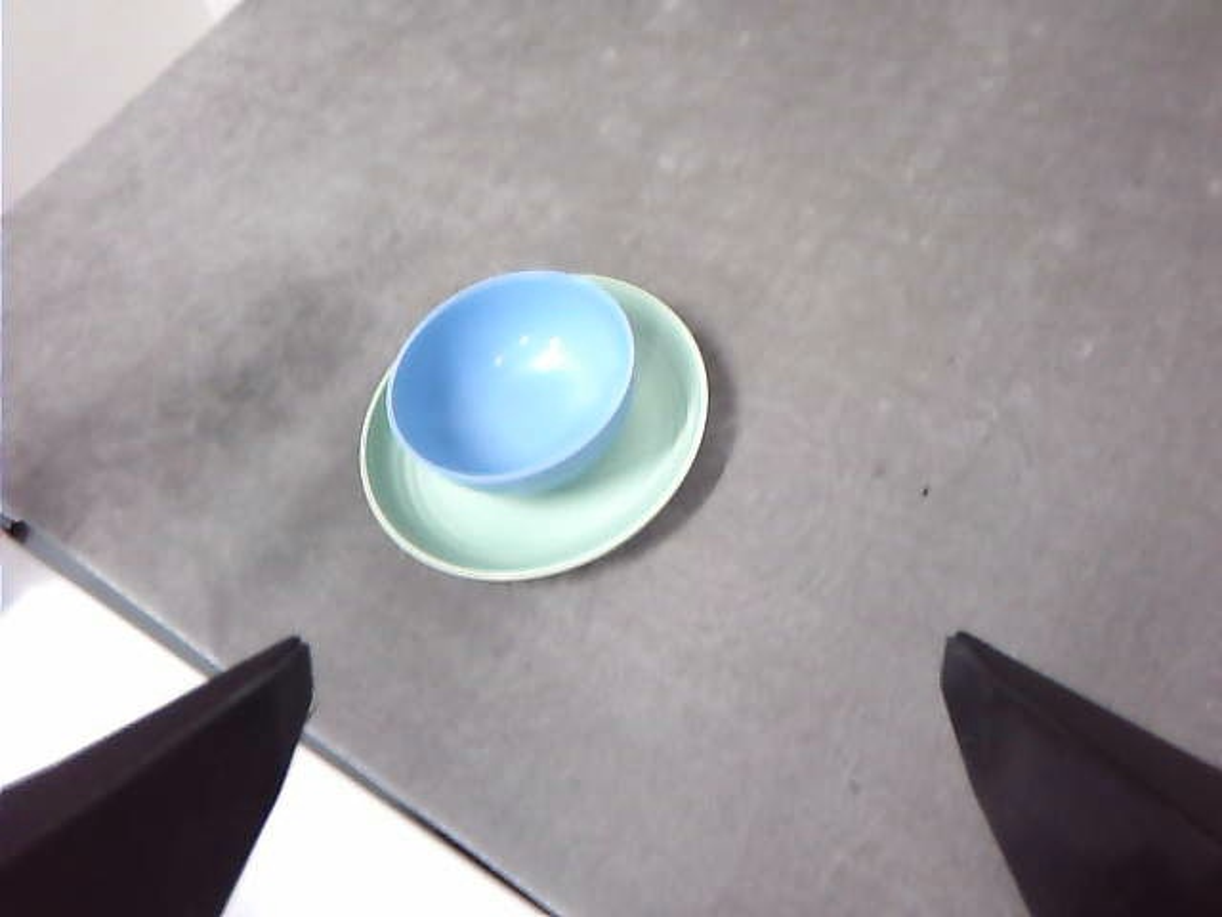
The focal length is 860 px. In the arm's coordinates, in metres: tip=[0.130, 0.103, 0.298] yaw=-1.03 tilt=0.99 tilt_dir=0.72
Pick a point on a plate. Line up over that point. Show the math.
Plate: pixel (468, 533)
Spot straight below the gripper: (802, 909)
Gap right in the picture ≈ -0.156 m
Gap up in the picture ≈ 0.181 m
Picture right, in the arm's axes = (cos(yaw), sin(yaw)) = (cos(-1.03), sin(-1.03)) = (0.515, -0.857)
Picture up, in the arm's axes = (-sin(yaw), cos(yaw)) = (0.857, 0.515)
Move = gap right · picture right + gap up · picture up = -0.156 · (0.515, -0.857) + 0.181 · (0.857, 0.515) = (0.075, 0.227) m
New position = tip + move = (0.130, 0.103) + (0.075, 0.227) = (0.205, 0.330) m
Distance to move = √(0.075² + 0.227²) = 0.239 m
Lined up to begin with (within 0.02 m)? 0.239 ≥ 0.02, so no
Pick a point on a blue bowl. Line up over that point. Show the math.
Blue bowl: pixel (506, 396)
Spot straight below the gripper: (802, 909)
Gap right in the picture ≈ -0.136 m
Gap up in the picture ≈ 0.263 m
Picture right, in the arm's axes = (cos(yaw), sin(yaw)) = (cos(-1.03), sin(-1.03)) = (0.515, -0.857)
Picture up, in the arm's axes = (-sin(yaw), cos(yaw)) = (0.857, 0.515)
Move = gap right · picture right + gap up · picture up = -0.136 · (0.515, -0.857) + 0.263 · (0.857, 0.515) = (0.155, 0.252) m
New position = tip + move = (0.130, 0.103) + (0.155, 0.252) = (0.285, 0.355) m
Distance to move = √(0.155² + 0.252²) = 0.296 m
Lined up to begin with (within 0.02 m)? 0.296 ≥ 0.02, so no
